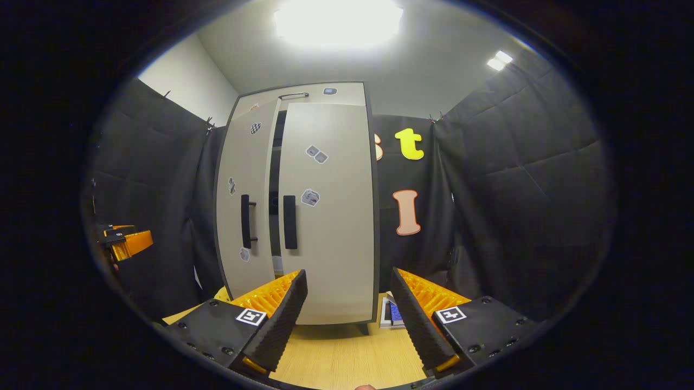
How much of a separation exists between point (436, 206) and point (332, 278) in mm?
920

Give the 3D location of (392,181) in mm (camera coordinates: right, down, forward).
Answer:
(291, -129, 1095)

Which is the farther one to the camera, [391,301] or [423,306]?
[391,301]

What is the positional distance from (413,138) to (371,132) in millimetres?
861

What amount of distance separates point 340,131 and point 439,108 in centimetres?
132.5

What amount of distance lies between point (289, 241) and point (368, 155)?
33.0 centimetres

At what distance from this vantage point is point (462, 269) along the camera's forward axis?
82.4 cm

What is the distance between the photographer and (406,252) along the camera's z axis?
3.330 feet

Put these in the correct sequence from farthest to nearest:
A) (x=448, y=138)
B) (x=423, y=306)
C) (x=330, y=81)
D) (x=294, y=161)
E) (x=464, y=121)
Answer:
(x=448, y=138), (x=464, y=121), (x=330, y=81), (x=294, y=161), (x=423, y=306)

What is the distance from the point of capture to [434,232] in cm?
102.7

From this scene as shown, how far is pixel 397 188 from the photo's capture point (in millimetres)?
1088

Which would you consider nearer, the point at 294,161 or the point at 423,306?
the point at 423,306

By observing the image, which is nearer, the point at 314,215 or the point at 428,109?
the point at 314,215

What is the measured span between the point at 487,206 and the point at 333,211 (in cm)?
77.3

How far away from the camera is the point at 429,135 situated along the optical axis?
118.1cm

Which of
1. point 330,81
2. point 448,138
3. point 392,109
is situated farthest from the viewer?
point 392,109

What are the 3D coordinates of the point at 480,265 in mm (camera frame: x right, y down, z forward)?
(735, 419, 681)

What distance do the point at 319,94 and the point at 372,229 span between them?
1.873ft

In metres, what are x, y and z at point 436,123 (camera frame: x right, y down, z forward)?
(0.722, -0.708, 1.159)

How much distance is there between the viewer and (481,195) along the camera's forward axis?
0.711m

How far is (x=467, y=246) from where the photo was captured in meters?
0.829

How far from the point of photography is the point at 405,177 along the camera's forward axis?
1106 millimetres

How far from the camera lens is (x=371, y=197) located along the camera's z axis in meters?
0.460
